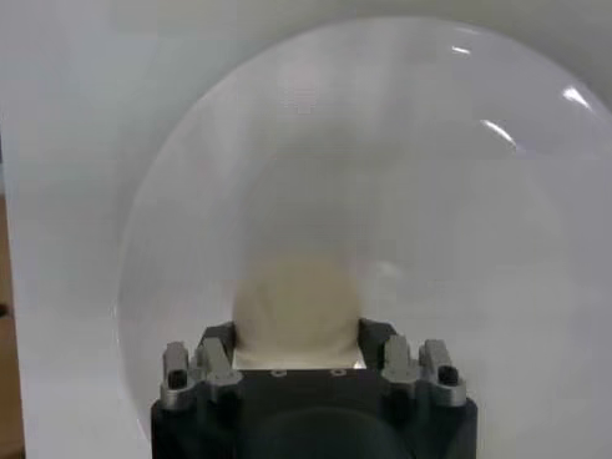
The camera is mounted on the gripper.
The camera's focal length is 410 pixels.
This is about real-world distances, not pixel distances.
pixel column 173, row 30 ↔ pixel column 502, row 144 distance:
7.9 in
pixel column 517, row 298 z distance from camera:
9.8 in
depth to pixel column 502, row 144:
9.4 in
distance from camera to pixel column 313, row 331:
8.9 in
